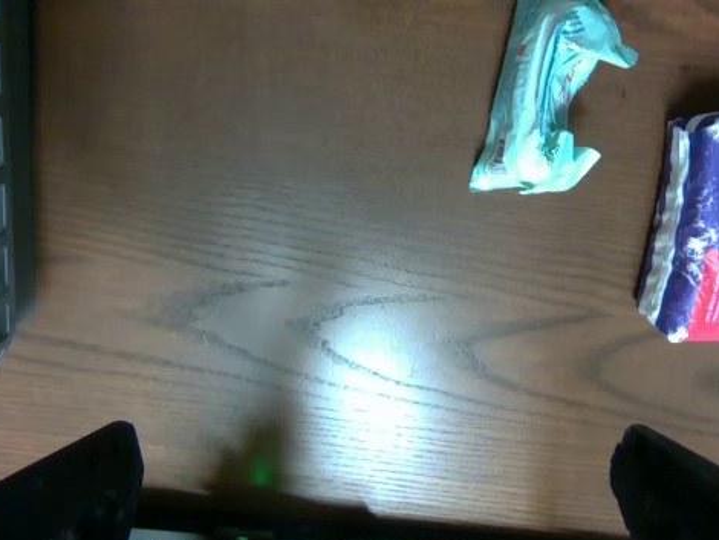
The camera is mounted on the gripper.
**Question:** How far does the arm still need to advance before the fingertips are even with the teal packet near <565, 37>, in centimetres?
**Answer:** ~20.3 centimetres

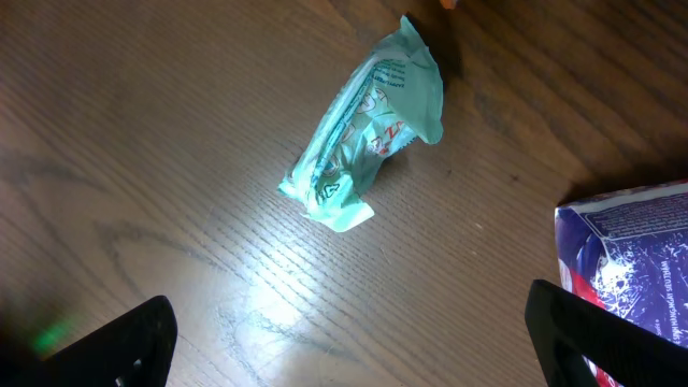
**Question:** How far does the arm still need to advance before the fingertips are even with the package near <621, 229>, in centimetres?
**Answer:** ~6.9 centimetres

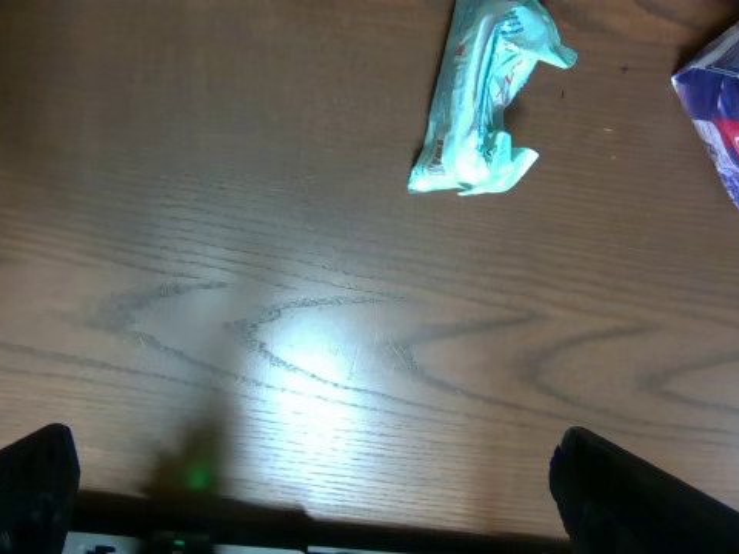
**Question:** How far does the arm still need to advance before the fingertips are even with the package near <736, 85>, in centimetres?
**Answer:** ~20.5 centimetres

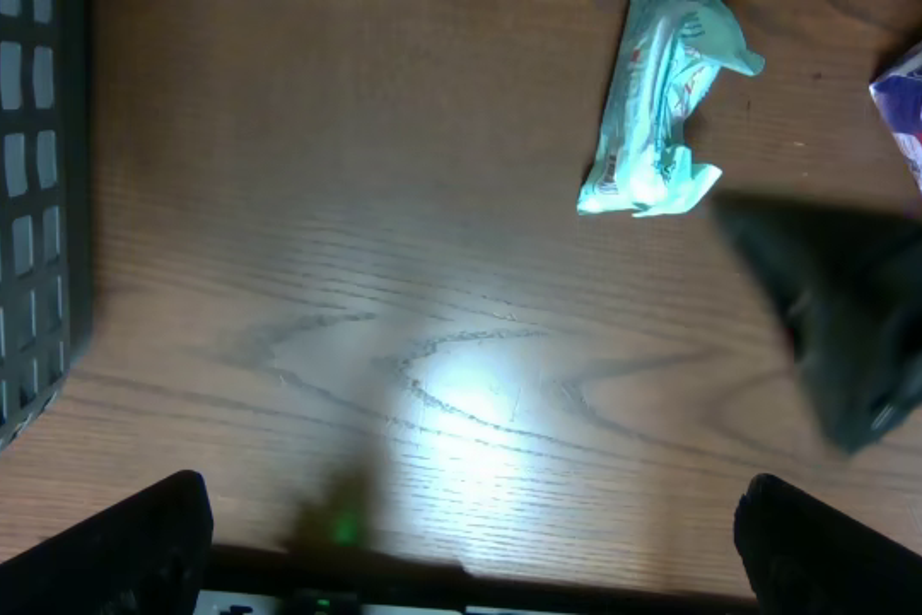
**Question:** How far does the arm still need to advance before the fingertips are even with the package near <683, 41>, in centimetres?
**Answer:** ~20.3 centimetres

